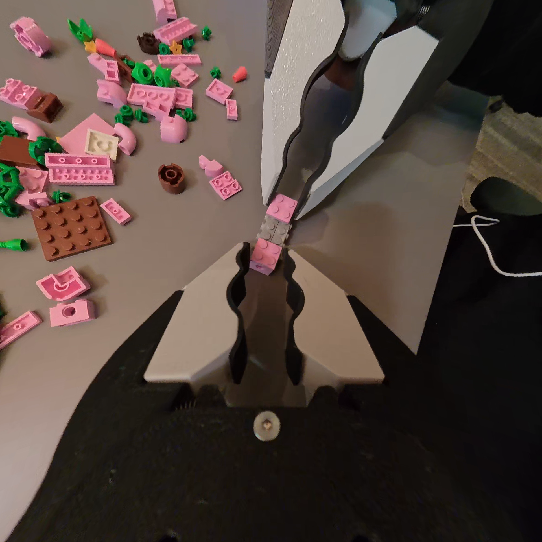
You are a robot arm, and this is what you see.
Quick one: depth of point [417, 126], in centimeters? 23.3cm.
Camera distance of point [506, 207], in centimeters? 32.1cm.
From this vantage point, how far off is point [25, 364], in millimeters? 113mm.
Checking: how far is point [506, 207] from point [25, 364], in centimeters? 51.7cm.
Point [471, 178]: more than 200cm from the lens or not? No.
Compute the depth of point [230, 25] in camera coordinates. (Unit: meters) 0.206m.
